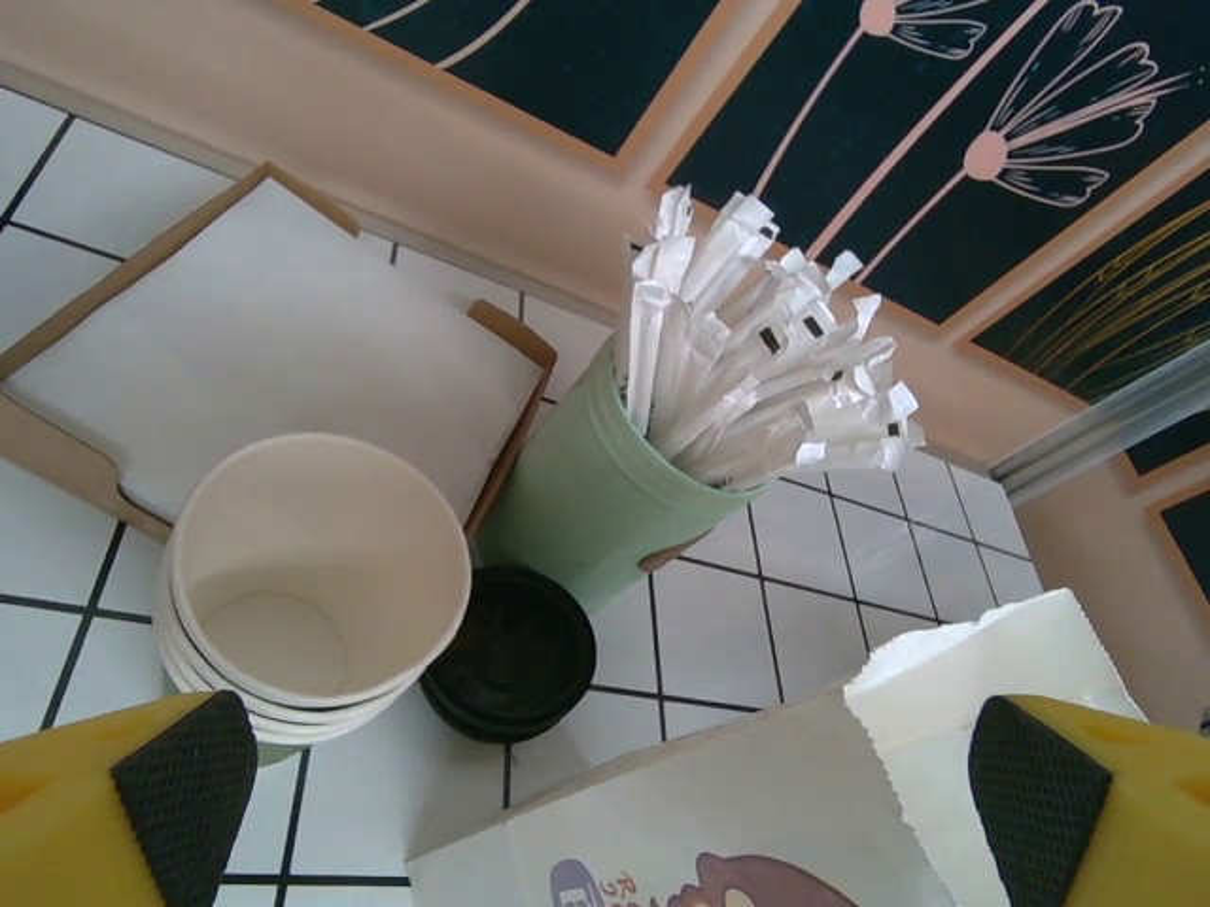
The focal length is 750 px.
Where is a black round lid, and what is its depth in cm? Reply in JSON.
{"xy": [518, 662], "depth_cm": 39.1}
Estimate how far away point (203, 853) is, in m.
0.085
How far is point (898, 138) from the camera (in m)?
0.527
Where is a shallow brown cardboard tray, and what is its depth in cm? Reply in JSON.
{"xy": [34, 444], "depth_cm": 31.5}
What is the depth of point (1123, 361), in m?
0.736
